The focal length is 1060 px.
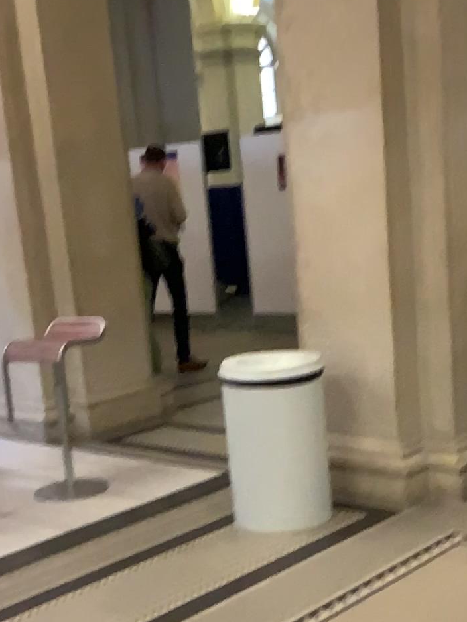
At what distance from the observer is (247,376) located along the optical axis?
4507 millimetres

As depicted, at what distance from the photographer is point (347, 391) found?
194 inches

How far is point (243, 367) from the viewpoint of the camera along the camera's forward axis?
4.58m

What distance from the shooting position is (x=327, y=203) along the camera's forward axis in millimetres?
4803

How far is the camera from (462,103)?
4.74 m

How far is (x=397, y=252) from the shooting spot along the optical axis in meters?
4.69

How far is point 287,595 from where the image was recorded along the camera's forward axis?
150 inches

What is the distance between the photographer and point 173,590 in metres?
3.97

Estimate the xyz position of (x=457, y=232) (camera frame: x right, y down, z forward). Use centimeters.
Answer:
(100, -35, 477)

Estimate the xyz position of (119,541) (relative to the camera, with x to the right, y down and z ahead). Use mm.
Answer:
(-507, 1011, 4622)

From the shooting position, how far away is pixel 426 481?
480 centimetres
